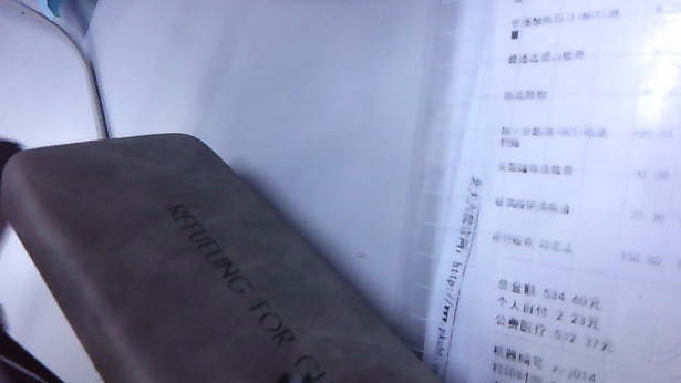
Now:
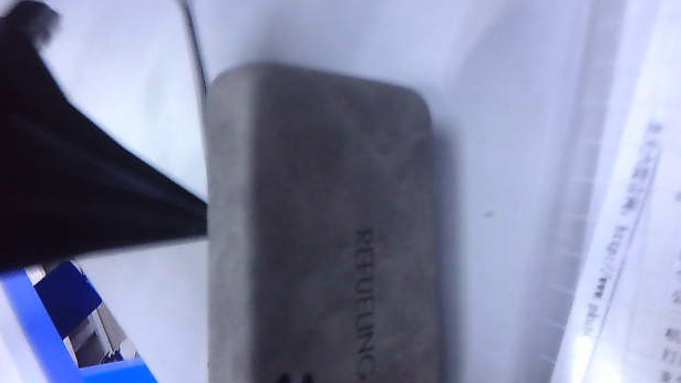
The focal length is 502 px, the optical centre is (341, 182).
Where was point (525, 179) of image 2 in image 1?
[387, 224]
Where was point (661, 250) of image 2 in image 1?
[485, 281]
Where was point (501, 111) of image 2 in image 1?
[366, 166]
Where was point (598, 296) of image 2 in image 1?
[444, 320]
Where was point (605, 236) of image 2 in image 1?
[446, 270]
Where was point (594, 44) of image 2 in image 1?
[431, 113]
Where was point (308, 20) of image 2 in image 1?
[205, 82]
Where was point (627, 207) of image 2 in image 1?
[460, 246]
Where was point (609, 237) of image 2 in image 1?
[449, 271]
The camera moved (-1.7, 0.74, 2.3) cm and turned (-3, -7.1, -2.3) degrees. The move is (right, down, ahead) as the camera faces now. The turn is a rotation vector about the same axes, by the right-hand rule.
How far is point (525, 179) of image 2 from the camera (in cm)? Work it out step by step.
Match in image 1: (387, 224)
Lens distortion: small
Corrected for the turn = (387, 224) rotated by (3, 7.1, 2.3) degrees = (449, 201)
Parallax in x = 449 - 525 = -76 px
Pixels from centre = 449 - 341 = 108 px
Depth = (focal length · move right - pixels from centre · move ahead) / parallax = (502 · (-1.7) - 108 · 2.3) / (-76) = (-853.4 - 248.4) / (-76) = -1101.8 / (-76) = 14.5 cm
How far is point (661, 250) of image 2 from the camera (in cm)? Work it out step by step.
Match in image 1: (485, 281)
Lens distortion: small
Corrected for the turn = (485, 281) rotated by (3, 7.1, 2.3) degrees = (550, 265)
Parallax in x = 550 - 661 = -111 px
Pixels from centre = 550 - 341 = 209 px
Depth = (focal length · move right - pixels from centre · move ahead) / parallax = (502 · (-1.7) - 209 · 2.3) / (-111) = (-853.4 - 480.7) / (-111) = -1334.1 / (-111) = 12.0 cm
